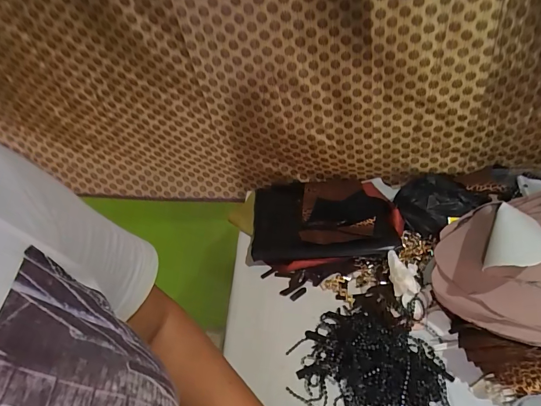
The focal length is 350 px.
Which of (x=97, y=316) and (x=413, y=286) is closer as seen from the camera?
(x=97, y=316)

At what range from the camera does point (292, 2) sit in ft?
1.873

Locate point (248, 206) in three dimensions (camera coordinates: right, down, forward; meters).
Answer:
(-0.044, 0.008, 0.702)

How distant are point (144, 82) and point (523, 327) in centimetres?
69.6

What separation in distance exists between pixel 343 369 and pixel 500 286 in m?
0.225

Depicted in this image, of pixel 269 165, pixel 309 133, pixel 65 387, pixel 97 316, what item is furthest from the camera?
pixel 269 165

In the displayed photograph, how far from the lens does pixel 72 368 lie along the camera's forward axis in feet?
0.542

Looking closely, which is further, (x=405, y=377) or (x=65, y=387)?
(x=405, y=377)

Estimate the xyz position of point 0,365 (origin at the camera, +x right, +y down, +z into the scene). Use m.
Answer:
(-0.111, 0.067, 0.143)

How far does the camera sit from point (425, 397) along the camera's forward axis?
0.419m

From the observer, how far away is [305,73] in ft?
1.968

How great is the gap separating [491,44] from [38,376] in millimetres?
629

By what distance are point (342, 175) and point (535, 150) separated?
1.169ft

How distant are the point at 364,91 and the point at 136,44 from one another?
1.312ft

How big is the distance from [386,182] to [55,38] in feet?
2.274

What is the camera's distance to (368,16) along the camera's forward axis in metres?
0.506

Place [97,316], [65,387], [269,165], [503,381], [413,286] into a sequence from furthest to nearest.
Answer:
[269,165] > [413,286] > [503,381] > [97,316] > [65,387]

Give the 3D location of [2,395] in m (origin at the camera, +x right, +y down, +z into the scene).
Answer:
(-0.108, 0.078, 0.140)

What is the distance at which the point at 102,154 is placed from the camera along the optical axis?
0.808 m

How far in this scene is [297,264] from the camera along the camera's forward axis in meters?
0.579

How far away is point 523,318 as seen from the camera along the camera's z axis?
1.348 ft

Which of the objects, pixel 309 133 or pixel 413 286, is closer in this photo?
pixel 413 286

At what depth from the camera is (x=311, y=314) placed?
0.523 m
